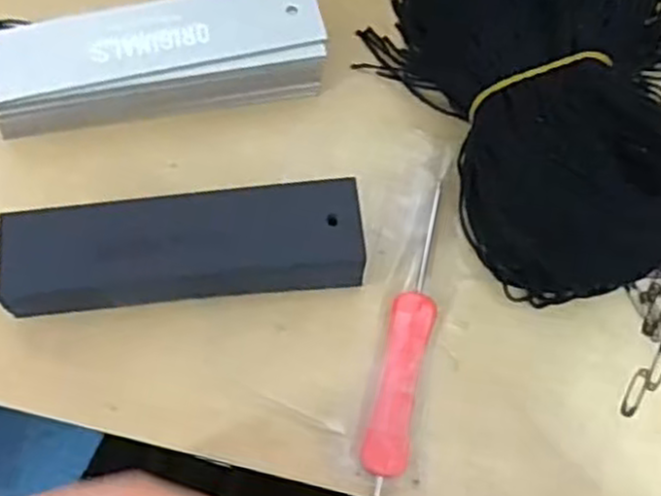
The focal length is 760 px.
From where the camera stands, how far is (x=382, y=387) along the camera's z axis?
0.269 meters

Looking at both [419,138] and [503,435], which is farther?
[419,138]

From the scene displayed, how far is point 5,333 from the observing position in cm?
27.6

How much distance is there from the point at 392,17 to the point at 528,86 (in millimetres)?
81

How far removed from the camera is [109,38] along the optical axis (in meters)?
0.291

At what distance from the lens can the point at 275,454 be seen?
26.9 cm

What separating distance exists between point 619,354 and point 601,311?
17mm

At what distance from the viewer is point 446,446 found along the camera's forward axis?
267 mm

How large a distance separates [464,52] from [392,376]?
128 millimetres

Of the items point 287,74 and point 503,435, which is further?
point 287,74

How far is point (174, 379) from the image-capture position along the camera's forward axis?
0.893 ft

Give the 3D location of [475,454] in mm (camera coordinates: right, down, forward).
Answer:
(51, 72, 268)

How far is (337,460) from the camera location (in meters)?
0.264

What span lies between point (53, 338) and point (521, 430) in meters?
0.171

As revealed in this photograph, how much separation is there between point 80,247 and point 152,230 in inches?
0.99

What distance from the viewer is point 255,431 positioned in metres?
0.270

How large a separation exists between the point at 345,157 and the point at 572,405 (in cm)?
12.7

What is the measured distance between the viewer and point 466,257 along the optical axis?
29.1 centimetres

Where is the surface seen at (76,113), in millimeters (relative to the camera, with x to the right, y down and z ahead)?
(-98, -52, 292)

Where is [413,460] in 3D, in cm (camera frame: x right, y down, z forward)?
(2.9, 7.4, 26.5)

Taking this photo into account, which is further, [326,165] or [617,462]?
[326,165]
